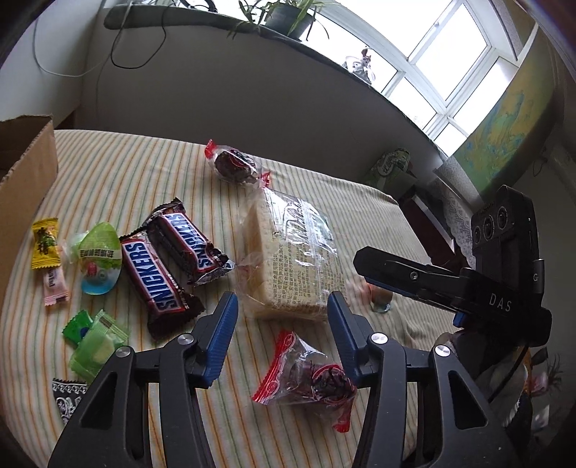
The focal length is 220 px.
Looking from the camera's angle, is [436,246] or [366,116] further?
[436,246]

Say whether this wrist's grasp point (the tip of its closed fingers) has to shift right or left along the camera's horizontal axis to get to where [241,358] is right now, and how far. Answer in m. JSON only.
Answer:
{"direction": "left", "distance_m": 0.028}

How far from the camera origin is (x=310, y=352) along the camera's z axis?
0.430ft

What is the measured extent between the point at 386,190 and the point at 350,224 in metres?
0.66

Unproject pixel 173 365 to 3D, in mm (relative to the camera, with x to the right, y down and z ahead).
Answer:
(-38, 43, 60)

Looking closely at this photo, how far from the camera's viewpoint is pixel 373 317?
21.1cm

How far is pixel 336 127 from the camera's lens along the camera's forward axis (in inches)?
26.79

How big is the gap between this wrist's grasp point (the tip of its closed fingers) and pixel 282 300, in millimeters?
13

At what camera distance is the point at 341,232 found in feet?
0.91

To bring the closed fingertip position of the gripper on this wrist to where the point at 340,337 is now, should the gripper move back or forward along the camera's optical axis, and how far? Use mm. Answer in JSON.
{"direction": "back", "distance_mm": 45}

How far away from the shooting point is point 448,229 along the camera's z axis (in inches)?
37.90

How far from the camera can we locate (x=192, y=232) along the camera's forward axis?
0.15m

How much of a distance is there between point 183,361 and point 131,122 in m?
0.69

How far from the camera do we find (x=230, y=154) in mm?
216

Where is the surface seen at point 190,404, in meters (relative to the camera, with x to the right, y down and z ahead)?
(-0.026, 0.046, 0.045)

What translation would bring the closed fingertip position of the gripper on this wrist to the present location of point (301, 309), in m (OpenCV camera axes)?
(0.012, 0.013, 0.015)

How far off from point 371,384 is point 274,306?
0.282 ft

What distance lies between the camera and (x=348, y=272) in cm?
23.7

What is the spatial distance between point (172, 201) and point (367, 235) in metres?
0.26

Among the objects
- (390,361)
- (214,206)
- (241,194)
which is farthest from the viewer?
(241,194)

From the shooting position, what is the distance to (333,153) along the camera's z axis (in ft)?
2.52

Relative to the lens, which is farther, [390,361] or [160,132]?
[160,132]

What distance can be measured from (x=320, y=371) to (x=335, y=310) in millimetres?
54

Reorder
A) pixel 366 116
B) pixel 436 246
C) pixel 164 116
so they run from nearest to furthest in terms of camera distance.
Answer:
pixel 164 116
pixel 366 116
pixel 436 246

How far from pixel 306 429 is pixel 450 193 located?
1.32m

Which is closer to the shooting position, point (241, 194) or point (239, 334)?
point (239, 334)

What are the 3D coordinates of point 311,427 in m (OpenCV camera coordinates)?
(0.020, 0.135, 0.117)
